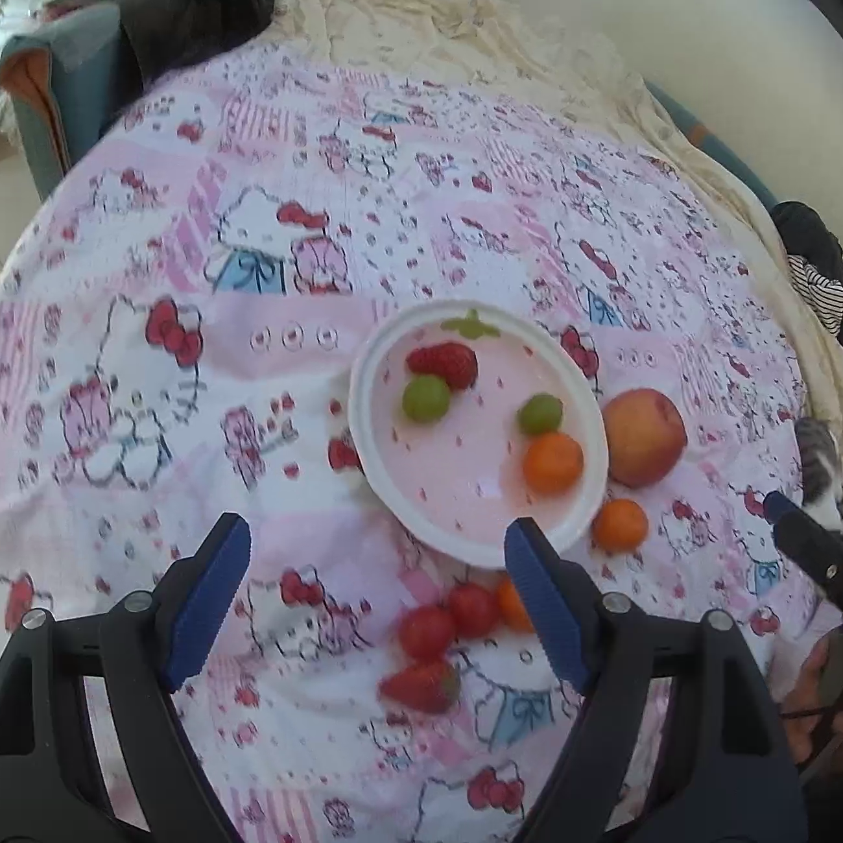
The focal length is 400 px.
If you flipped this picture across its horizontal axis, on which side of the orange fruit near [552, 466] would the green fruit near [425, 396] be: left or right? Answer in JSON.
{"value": "left"}
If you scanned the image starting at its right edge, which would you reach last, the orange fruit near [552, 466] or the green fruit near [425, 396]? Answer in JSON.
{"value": "the green fruit"}
